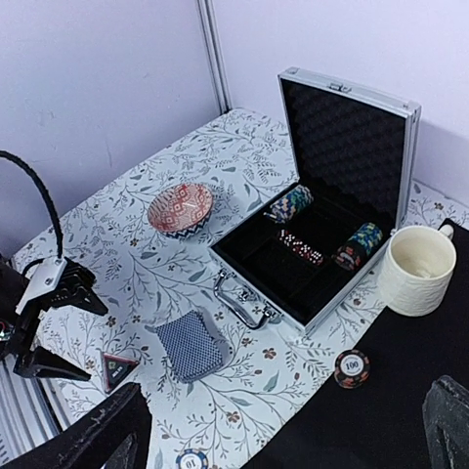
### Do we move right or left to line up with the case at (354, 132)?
Right.

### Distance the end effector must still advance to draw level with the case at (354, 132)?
Approximately 14.4in.

